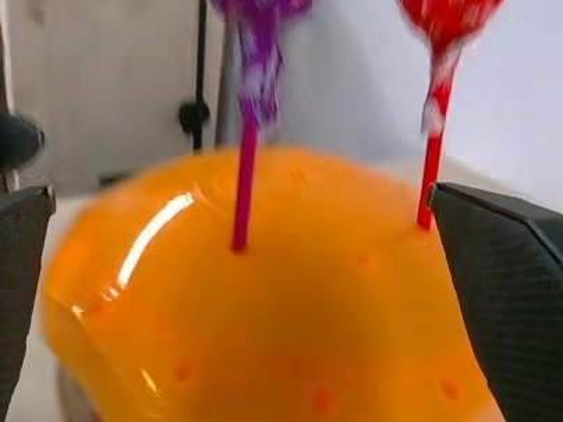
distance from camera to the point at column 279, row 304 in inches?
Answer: 5.2 in from the camera.
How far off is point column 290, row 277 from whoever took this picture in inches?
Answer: 5.4 in or so.
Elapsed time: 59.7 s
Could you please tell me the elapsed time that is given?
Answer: 59.7 s
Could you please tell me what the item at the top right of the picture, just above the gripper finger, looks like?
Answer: It looks like a red stick with a wider, shiny red top.
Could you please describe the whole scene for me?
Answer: A glossy orange, dome-like object with small reddish spots fills much of the view, with a purple stick and a red stick standing up from it or just in front of or behind it. Dark gripper fingers appear at the left and right edges. The background is blurry, with pale surfaces and a thin dark vertical line or cord.
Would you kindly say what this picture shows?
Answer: It shows a close-up of a shiny, rounded orange object with a purple stick and a red stick upright at it, seen between two dark gripper fingers.
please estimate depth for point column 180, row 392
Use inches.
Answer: 4.8 in or so.
